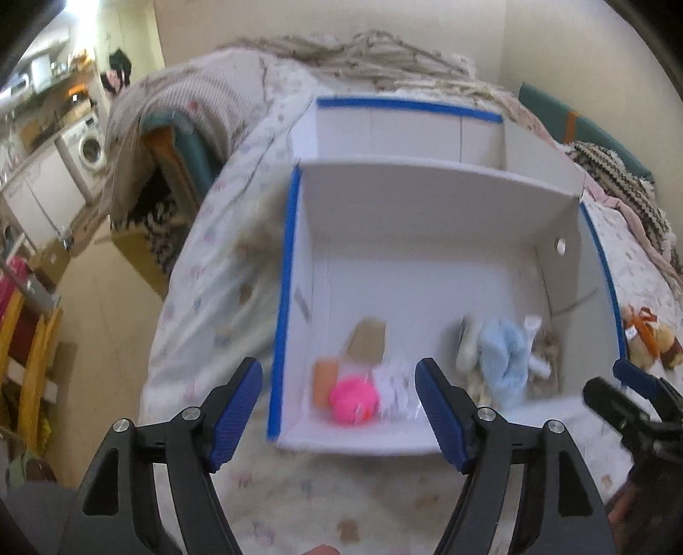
(1) Based on this photo, what's the distance between the pink soft ball seen at <354, 401> and the white cardboard box seen at <427, 221>, in centimetres? Roughly is fine. Write numbers in words.
Solution: twenty-one centimetres
(2) How far away does the pink soft ball seen at <354, 401> sit from the point where this was shot, in centimetres? Roughly is fine. Write numbers in words.
Solution: twenty-two centimetres
(3) Next: the spot at pixel <505, 292> or the spot at pixel <447, 83>, which is closer to the camera?
Solution: the spot at pixel <505, 292>
(4) What's the camera depth reading for the white cardboard box seen at <427, 221>, in centimetres? Roughly is fine. Write numbers in words.
Solution: twenty-nine centimetres
(5) In terms of distance to the camera, which is greater: the spot at pixel <211, 181> or the spot at pixel <257, 239>?
Solution: the spot at pixel <211, 181>
(6) What distance separates the spot at pixel <395, 78> from the camera, in centimetres? Roughly is fine. Write numbers in words.
Solution: eighty-nine centimetres
(7) What's the difference between how far the spot at pixel <324, 145> is and how far the spot at pixel <185, 255> is from the camera, in centimetres? Roughly is fine. Write numbers in words.
Solution: seven centimetres
(8) Next, the distance between the spot at pixel <257, 239> and the spot at pixel <395, 78>. Use centimetres. Roughly is fine. Write numbers in words.
Solution: one hundred twelve centimetres
